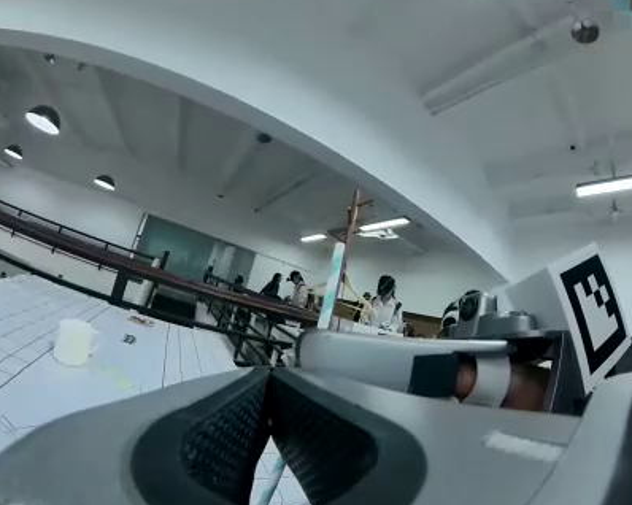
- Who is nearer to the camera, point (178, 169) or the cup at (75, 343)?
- the cup at (75, 343)
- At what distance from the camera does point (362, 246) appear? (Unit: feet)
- 20.2ft
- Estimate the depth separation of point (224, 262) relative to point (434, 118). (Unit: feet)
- 10.4ft
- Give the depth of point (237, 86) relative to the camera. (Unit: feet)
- 4.3ft
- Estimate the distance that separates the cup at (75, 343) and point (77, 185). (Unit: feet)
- 22.0ft
